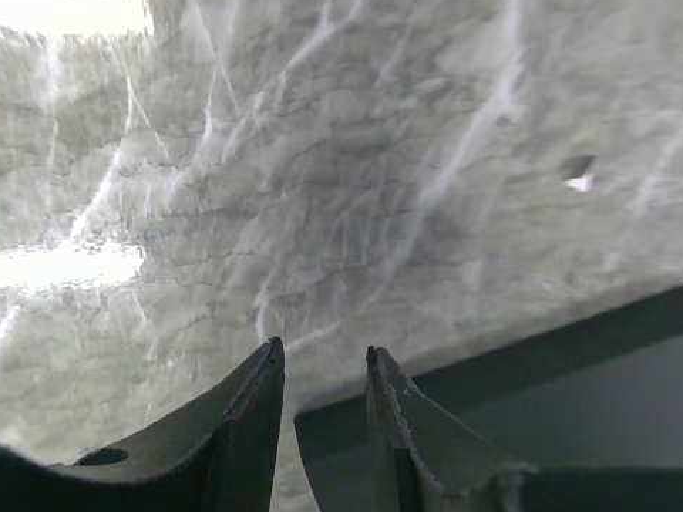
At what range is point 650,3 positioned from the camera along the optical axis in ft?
0.548

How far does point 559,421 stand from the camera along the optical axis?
7.44 inches

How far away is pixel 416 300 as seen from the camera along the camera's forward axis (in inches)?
7.39

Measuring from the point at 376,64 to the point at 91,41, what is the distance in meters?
0.073

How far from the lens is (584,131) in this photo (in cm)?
17.8

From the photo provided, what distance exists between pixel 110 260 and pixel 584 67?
0.152 m

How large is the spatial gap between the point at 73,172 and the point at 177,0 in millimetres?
52

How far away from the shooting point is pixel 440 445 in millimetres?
80

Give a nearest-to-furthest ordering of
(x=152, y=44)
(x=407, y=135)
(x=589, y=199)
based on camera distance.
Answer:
(x=152, y=44) < (x=407, y=135) < (x=589, y=199)

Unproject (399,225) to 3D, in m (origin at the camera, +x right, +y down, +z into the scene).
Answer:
(0.018, -0.009, 0.176)

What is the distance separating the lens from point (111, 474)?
0.062m

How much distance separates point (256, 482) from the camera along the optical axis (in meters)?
0.103

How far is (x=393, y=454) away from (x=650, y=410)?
16.3 cm

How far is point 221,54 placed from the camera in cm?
14.8

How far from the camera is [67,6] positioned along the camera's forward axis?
0.137m

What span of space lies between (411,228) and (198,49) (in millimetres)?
80

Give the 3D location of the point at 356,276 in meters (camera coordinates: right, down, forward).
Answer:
(0.005, 0.007, 0.180)

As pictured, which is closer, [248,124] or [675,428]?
[248,124]

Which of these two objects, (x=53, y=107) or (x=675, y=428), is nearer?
(x=53, y=107)

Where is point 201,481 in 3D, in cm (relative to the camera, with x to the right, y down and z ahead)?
(-1.7, 2.8, 6.6)

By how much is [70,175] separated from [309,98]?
68 millimetres

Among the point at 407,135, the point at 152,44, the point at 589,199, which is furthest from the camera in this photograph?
the point at 589,199
